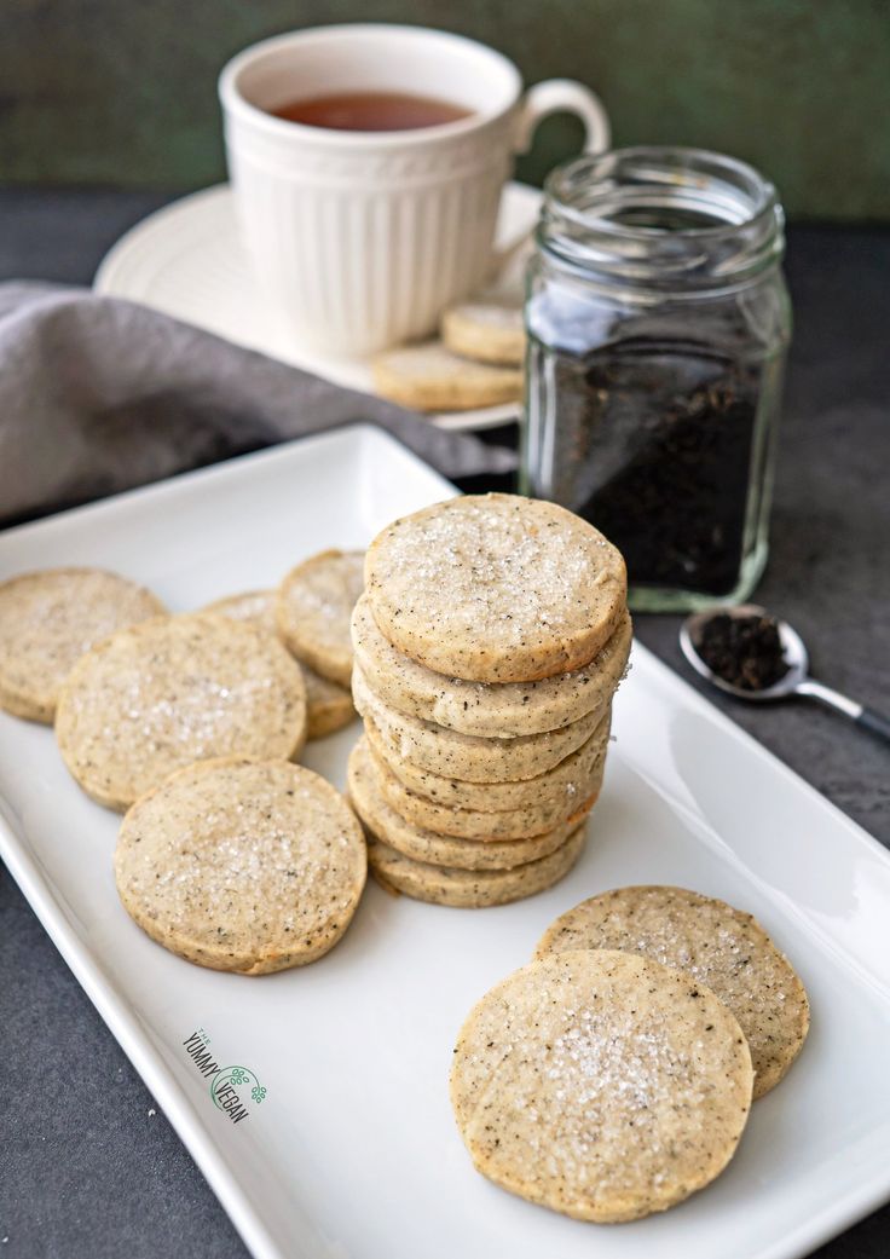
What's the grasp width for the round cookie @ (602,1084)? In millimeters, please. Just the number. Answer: 56
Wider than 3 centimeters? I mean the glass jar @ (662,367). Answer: yes
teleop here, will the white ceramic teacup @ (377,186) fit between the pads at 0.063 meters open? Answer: no
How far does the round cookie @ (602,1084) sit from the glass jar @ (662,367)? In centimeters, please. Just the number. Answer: 17.9
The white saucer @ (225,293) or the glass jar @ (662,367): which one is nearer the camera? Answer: glass jar
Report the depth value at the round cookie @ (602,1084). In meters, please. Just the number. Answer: 0.389
